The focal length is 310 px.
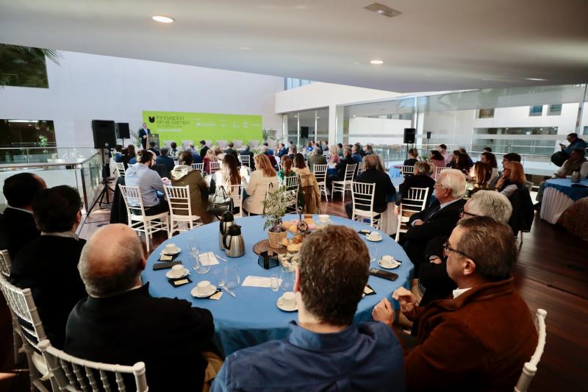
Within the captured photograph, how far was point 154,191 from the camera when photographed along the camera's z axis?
14.4 ft

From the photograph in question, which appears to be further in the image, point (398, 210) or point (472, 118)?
point (472, 118)

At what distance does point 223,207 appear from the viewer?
4082 mm

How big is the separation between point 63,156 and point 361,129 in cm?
1098

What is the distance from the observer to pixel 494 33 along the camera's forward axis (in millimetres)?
3104

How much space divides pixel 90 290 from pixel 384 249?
1852 mm

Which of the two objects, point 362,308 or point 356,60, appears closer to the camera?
point 362,308

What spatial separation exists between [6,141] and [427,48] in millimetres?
14417

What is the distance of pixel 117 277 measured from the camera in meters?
1.15

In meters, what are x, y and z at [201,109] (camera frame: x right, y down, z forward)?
(-4.55, -4.24, 15.34)

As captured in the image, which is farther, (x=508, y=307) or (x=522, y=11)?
(x=522, y=11)

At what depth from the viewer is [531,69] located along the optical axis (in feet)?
16.6

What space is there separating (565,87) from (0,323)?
36.6ft

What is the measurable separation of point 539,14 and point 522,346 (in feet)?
9.13

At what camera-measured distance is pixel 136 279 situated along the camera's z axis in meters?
1.24

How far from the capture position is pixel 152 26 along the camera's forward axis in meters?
3.02

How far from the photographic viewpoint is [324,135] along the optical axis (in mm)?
14266

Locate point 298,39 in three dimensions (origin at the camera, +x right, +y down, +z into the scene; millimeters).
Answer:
(53, -1735, 3447)

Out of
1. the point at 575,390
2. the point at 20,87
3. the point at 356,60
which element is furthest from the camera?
the point at 20,87

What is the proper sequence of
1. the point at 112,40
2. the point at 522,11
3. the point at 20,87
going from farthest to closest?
the point at 20,87 → the point at 112,40 → the point at 522,11

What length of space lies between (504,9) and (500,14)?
0.11 m

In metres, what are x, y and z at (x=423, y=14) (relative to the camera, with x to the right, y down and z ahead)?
(1.09, -1.52, 2.61)

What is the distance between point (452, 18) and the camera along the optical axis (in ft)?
8.83
